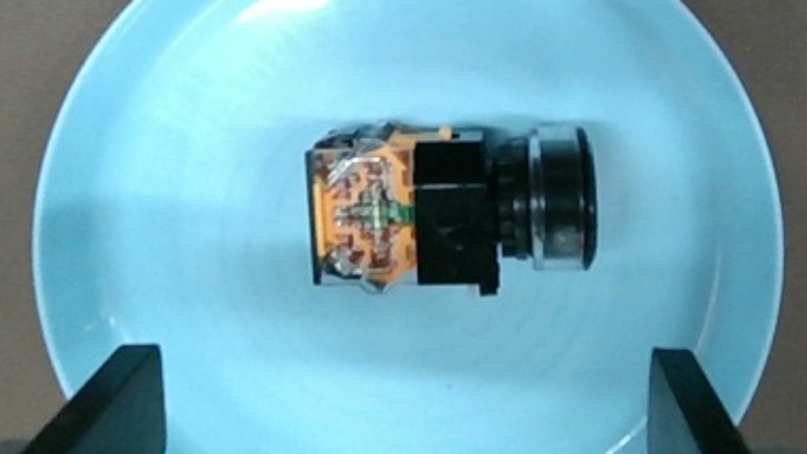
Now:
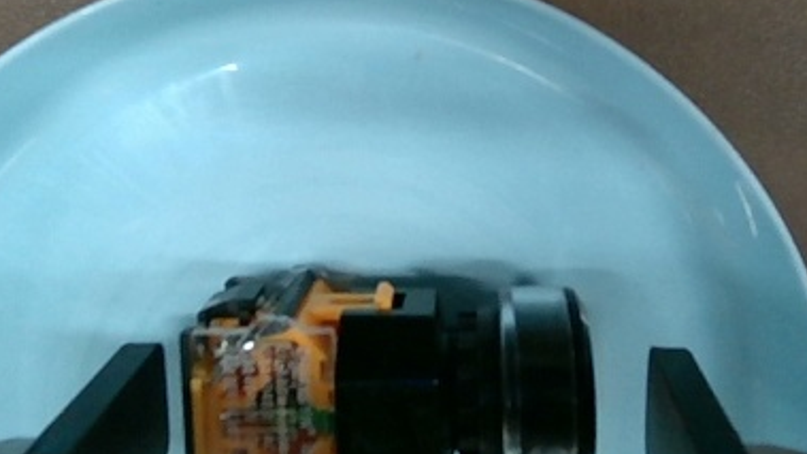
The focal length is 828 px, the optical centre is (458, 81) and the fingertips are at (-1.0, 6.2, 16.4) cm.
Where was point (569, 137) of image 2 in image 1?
[582, 22]
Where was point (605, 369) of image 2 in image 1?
[604, 183]
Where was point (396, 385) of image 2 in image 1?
[456, 187]
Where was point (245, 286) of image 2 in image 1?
[344, 129]
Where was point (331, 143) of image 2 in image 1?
[402, 29]
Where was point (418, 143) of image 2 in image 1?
[467, 28]
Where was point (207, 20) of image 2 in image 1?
out of view
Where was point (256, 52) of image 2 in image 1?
out of view
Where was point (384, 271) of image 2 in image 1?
[442, 122]
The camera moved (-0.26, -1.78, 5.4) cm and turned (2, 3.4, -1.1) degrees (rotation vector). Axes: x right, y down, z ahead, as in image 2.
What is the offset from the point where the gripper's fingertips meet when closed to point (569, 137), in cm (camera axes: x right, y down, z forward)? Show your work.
Match in image 1: (582, 22)
Lens distortion: small
With the camera's turn undone = (582, 22) rotated by (-2, -3.4, 1.1) degrees = (533, 53)
Parallax in y = 53 - 137 = -84 px
Pixels from centre = 53 - 81 = -28 px
Depth = (focal length · move down - pixels from centre · move ahead) / parallax = (828 · (-1.78) - (-28) · 5.4) / (-84) = (-1473.84 - (-151.2)) / (-84) = -1322.64 / (-84) = 15.7 cm
Right of the camera = (x - centre x) · depth / focal length = (569 - 458) · 15.7 / 828 = 2.1 cm
Down from the camera = (y - centre y) · depth / focal length = (137 - 81) · 15.7 / 828 = 1.1 cm
Offset = (right, down, depth) - fingertips = (2.1, 1.1, 15.7) - (-1.0, 6.2, 16.4) = (3.1, -5.1, -0.7) cm
Between the fingers? no
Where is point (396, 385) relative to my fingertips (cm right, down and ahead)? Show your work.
Match in image 1: (456, 187)
Lens distortion: small
With the camera's turn undone = (456, 187) rotated by (-2, -3.4, 1.1) degrees = (404, 216)
Parallax in y = 216 - 385 = -169 px
Pixels from centre = 216 - 81 = 135 px
Depth = (focal length · move down - pixels from centre · move ahead) / parallax = (828 · (-1.78) - 135 · 5.4) / (-169) = (-1473.84 - 729) / (-169) = -2202.84 / (-169) = 13.0 cm
Right of the camera = (x - centre x) · depth / focal length = (396 - 458) · 13.0 / 828 = -1.0 cm
Down from the camera = (y - centre y) · depth / focal length = (385 - 81) · 13.0 / 828 = 4.8 cm
Offset = (right, down, depth) - fingertips = (-1.0, 4.8, 13.0) - (-1.0, 6.2, 16.4) = (0.0, -1.4, -3.4) cm
Between the fingers? maybe
